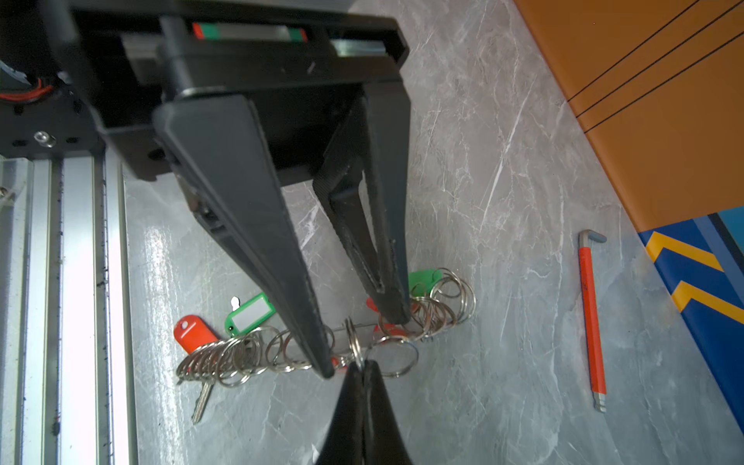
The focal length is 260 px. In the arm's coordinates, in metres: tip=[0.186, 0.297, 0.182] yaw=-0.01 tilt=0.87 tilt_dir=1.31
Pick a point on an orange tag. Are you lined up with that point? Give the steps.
Orange tag: at (192, 333)
Where the gripper would land if it went straight down: (309, 348)
Error right in the image ≈ -0.098 m
Error up in the image ≈ 0.014 m
Image right, in the arm's axes = (cos(yaw), sin(yaw)) = (cos(-0.01), sin(-0.01)) = (1.000, -0.010)
Image up, in the arm's axes = (-sin(yaw), cos(yaw)) = (0.010, 1.000)
Move = error right * image right + error up * image up = -0.098 * (1.000, -0.010) + 0.014 * (0.010, 1.000) = (-0.098, 0.015) m
New position = tip + move = (0.186, 0.297) + (-0.098, 0.015) = (0.088, 0.312) m
Distance to move = sqrt((-0.098)^2 + 0.015^2) = 0.099 m
Lined up (within 0.02 m)? 0.099 >= 0.02, so no
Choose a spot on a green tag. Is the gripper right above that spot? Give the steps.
Green tag: at (257, 310)
Where the gripper would land if it went straight down: (309, 348)
Error right in the image ≈ -0.049 m
Error up in the image ≈ 0.032 m
Image right, in the arm's axes = (cos(yaw), sin(yaw)) = (cos(-0.01), sin(-0.01)) = (1.000, -0.010)
Image up, in the arm's axes = (-sin(yaw), cos(yaw)) = (0.010, 1.000)
Move = error right * image right + error up * image up = -0.049 * (1.000, -0.010) + 0.032 * (0.010, 1.000) = (-0.049, 0.032) m
New position = tip + move = (0.186, 0.297) + (-0.049, 0.032) = (0.137, 0.329) m
Distance to move = sqrt((-0.049)^2 + 0.032^2) = 0.059 m
Lined up (within 0.02 m)? 0.059 >= 0.02, so no
